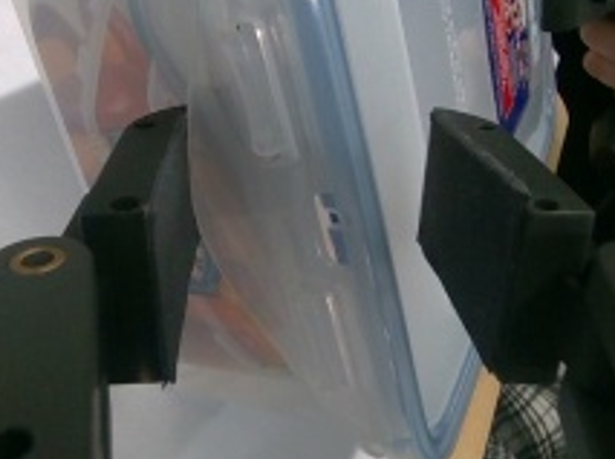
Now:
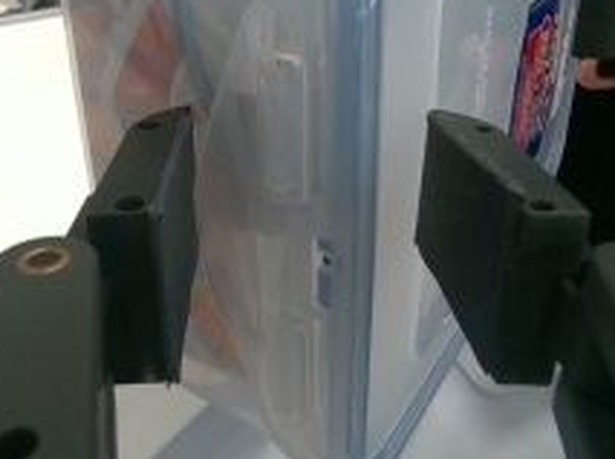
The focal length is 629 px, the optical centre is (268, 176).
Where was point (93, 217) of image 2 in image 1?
on the gripper
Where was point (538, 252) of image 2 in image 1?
on the gripper
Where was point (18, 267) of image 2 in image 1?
on the gripper
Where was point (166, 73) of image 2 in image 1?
moved
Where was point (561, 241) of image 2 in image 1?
on the gripper
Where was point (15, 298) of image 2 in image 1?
on the gripper
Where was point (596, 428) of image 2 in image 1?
on the gripper
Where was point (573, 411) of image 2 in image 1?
on the gripper
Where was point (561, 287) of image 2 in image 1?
on the gripper
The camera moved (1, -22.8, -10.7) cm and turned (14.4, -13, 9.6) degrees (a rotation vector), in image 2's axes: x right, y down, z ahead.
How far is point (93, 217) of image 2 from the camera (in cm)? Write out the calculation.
In image 1: it moves with the camera, so can't triangulate
Depth by eye ≈ 8.1 cm
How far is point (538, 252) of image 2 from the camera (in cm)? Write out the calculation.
In image 1: it moves with the camera, so can't triangulate
Depth by eye ≈ 8.1 cm
